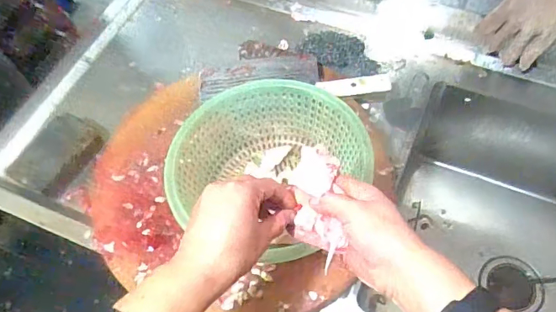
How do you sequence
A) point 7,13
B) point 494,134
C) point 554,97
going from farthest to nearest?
point 7,13, point 494,134, point 554,97

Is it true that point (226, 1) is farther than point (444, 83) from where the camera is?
Yes

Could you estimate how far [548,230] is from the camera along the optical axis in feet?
2.956

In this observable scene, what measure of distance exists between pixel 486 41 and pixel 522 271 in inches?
16.12

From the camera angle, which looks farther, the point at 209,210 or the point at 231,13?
the point at 231,13

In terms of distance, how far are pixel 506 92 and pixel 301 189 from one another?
51.4 centimetres

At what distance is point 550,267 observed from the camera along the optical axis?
0.884 m

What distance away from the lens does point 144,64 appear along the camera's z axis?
2.726ft

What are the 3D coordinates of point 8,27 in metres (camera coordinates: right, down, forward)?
(-0.756, -0.362, 1.365)

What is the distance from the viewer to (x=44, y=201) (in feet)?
2.264

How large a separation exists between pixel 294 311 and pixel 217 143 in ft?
0.809

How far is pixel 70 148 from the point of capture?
0.702 meters

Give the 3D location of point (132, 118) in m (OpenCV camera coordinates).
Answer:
(-0.221, -0.056, 0.728)

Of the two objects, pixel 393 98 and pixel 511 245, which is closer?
pixel 393 98

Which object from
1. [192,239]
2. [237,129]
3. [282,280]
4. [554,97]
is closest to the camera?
[192,239]

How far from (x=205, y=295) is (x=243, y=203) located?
7.8cm

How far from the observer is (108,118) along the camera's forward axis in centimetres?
77.8

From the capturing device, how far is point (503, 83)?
2.554 ft

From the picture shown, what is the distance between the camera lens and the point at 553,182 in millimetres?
874

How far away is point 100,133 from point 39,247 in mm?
926

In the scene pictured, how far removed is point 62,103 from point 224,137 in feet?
1.047

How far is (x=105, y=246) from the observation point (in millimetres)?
617

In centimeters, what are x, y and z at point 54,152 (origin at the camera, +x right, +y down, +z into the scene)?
(-32.9, -0.5, 70.9)
